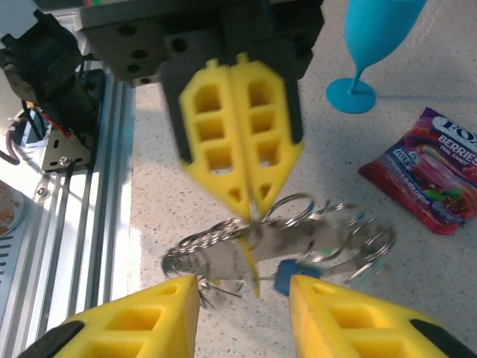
Query: How far forward of the tool tip is the berry snack packet at (432, 175), along the tool axis, in cm?
Result: 24.5 cm
Query: sideways move needed to align with the berry snack packet at (432, 175), in cm?
Result: 22.7 cm to the right
